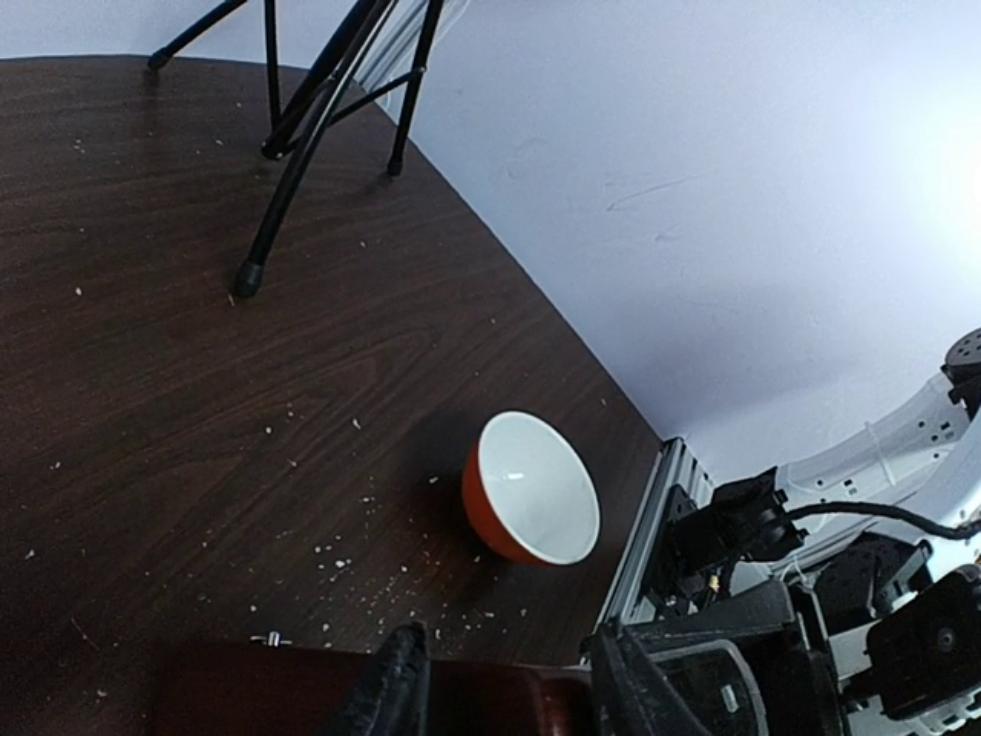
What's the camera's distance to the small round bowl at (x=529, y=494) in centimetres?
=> 39.8 centimeters.
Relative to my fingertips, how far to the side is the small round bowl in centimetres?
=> 1.4 centimeters right.
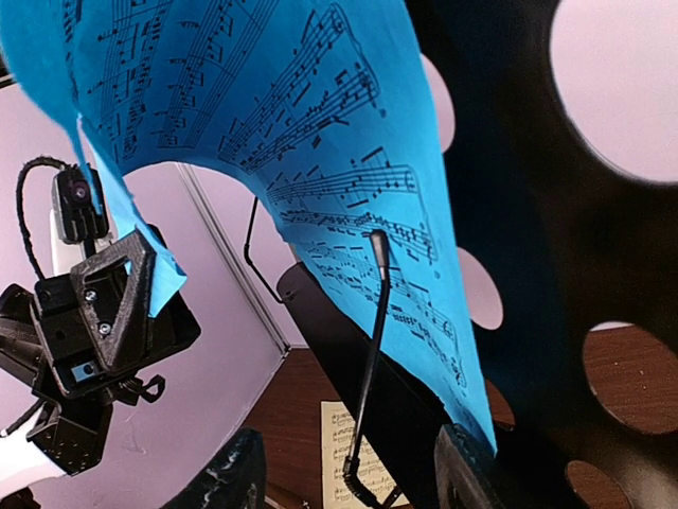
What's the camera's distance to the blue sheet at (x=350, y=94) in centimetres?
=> 8.3 centimeters.
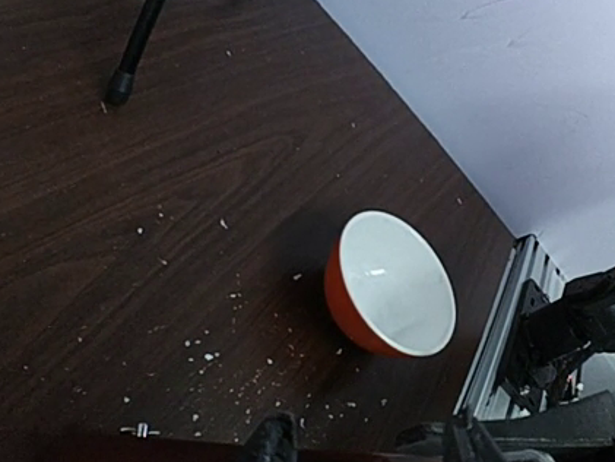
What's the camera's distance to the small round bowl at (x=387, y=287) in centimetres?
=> 39.9 centimeters.
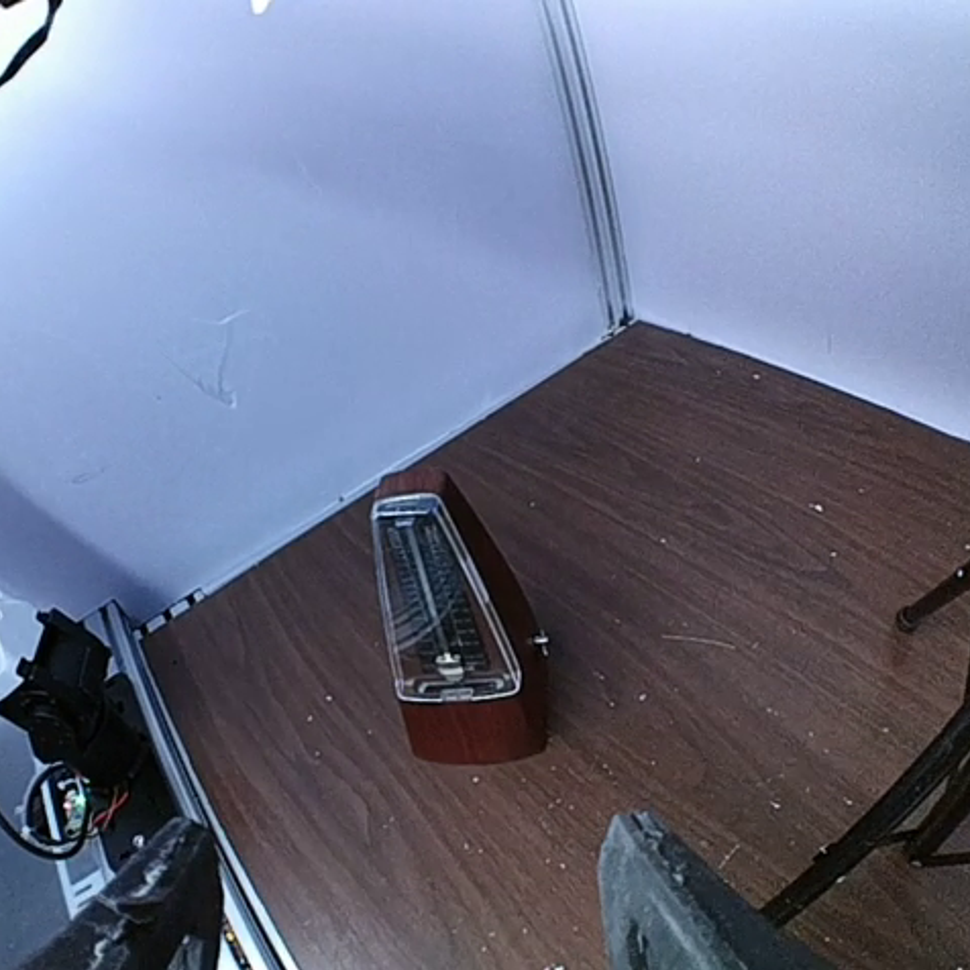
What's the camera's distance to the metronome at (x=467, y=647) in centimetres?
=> 39.6 centimeters.
